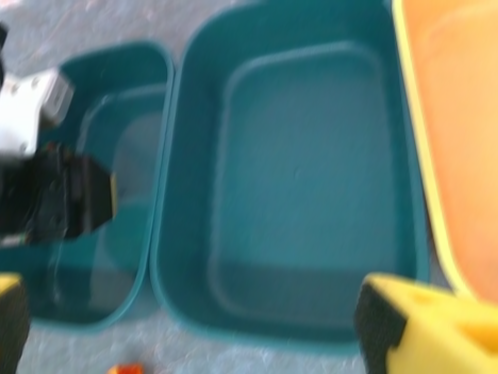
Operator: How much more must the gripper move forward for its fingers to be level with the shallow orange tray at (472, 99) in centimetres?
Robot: 19.3
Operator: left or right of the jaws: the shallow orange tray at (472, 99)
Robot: right
